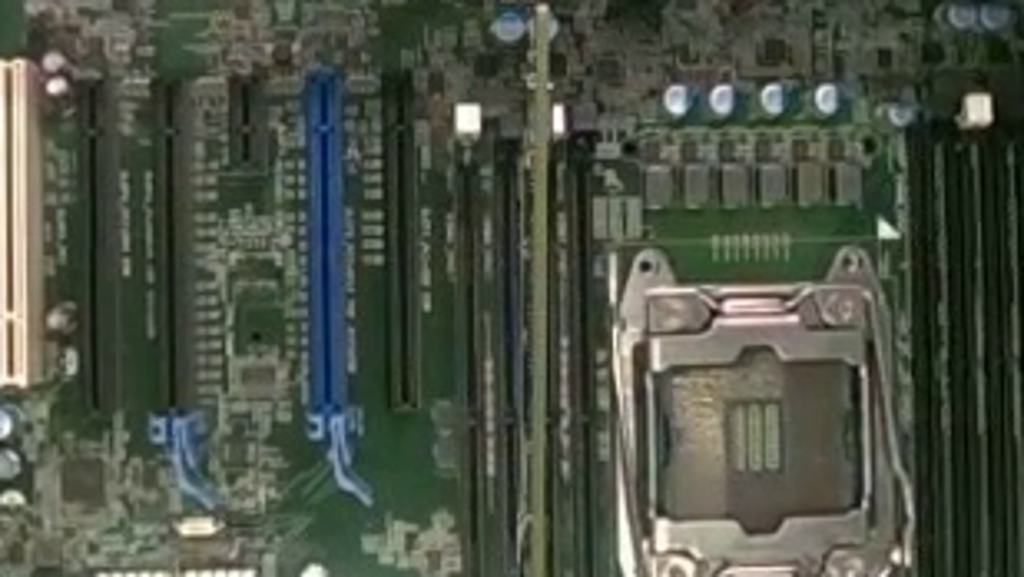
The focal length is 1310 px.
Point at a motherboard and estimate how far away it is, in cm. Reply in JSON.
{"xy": [485, 276], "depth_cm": 35.5}
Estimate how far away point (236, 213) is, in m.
0.35
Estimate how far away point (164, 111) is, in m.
0.35
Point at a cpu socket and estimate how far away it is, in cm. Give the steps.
Position in the image: (763, 485)
Endpoints: (620, 440), (894, 430)
Size in pixels = √((894 − 620)² + (440 − 430)²) = 274 px
True size ≈ 7.6 cm
Depth = focal length × true size ÷ size in pixels = 1310 × 7.6 ÷ 274 = 36.3 cm
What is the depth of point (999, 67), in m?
0.36
